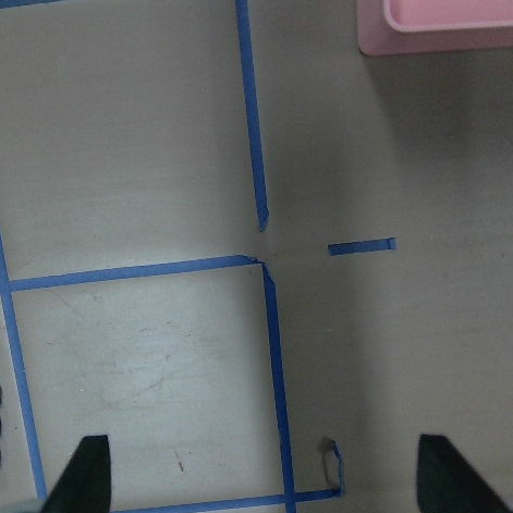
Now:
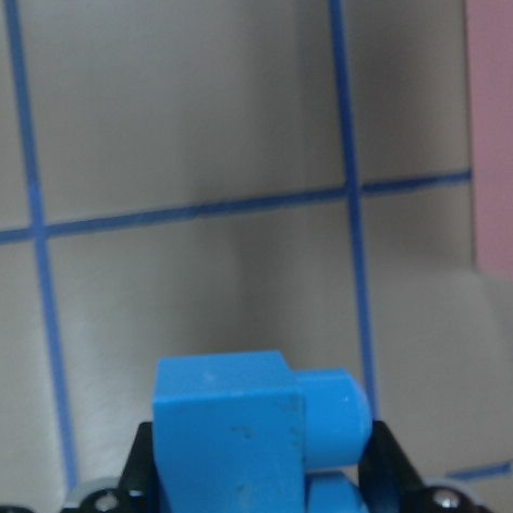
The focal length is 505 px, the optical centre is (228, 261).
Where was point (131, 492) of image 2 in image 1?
on the gripper
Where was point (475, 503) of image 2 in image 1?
on the gripper
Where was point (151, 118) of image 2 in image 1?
out of view
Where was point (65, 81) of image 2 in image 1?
out of view
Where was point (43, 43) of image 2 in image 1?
out of view
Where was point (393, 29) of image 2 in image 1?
out of view
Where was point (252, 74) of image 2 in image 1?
out of view
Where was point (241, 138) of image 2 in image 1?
out of view
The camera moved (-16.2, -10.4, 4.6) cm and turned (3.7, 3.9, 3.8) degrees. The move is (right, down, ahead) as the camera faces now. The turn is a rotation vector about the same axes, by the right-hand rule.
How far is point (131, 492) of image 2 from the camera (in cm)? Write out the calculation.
Match in image 1: it moves with the camera, so can't triangulate
Depth ≈ 11.7 cm
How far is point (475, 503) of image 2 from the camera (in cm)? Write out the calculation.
Match in image 1: it moves with the camera, so can't triangulate
Depth ≈ 10.5 cm
